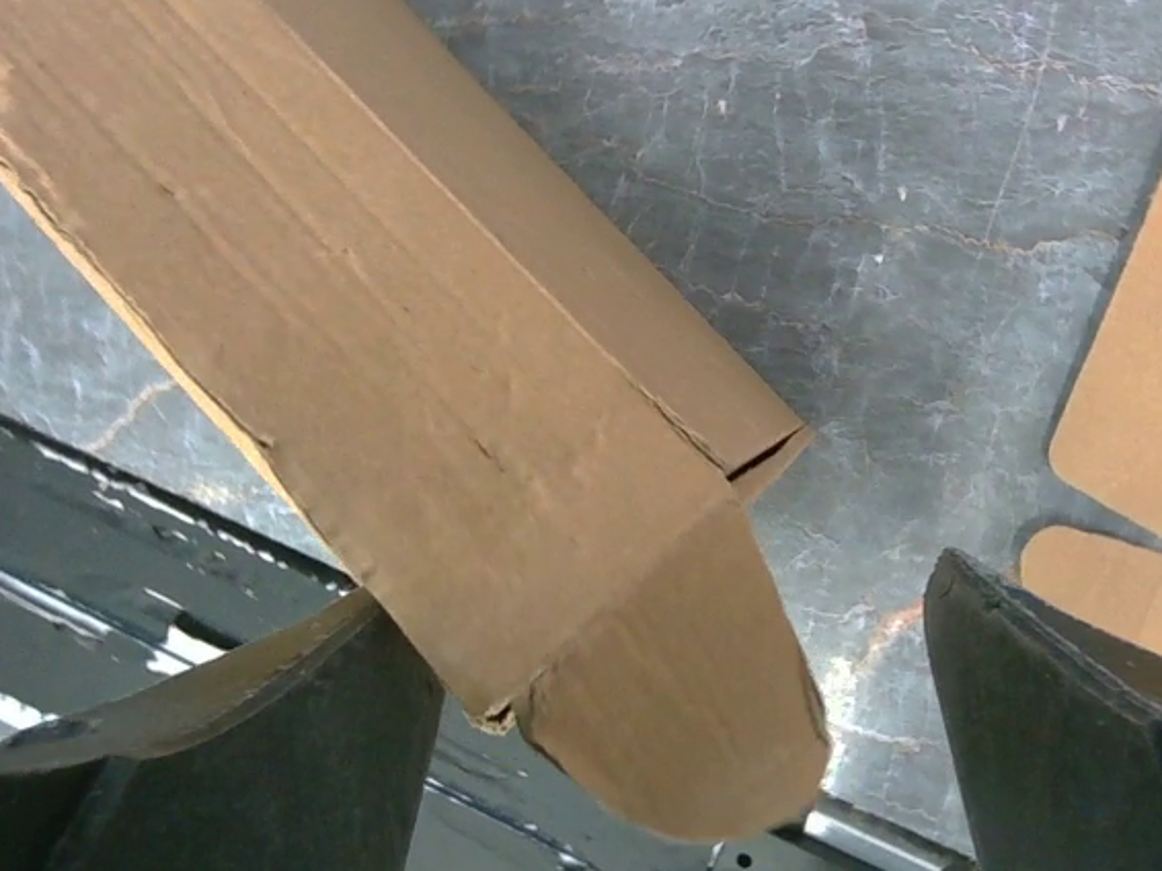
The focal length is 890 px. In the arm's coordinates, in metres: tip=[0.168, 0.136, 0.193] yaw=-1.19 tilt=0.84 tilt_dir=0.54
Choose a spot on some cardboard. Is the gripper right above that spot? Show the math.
Cardboard: at (577, 607)
Spot straight below the gripper: (784, 480)
Gap right in the picture ≈ -0.009 m
Gap up in the picture ≈ 0.000 m
Picture right, in the arm's axes = (cos(yaw), sin(yaw)) = (cos(-1.19), sin(-1.19)) = (0.372, -0.928)
Picture up, in the arm's axes = (-sin(yaw), cos(yaw)) = (0.928, 0.372)
Move = gap right × picture right + gap up × picture up = -0.009 × (0.372, -0.928) + 0.000 × (0.928, 0.372) = (-0.003, 0.008) m
Goal = tip + move = (0.168, 0.136) + (-0.003, 0.008) = (0.165, 0.144) m
Distance to move = √((-0.003)² + 0.008²) = 0.009 m
Lined up (within 0.02 m)? 0.009 < 0.02, so yes
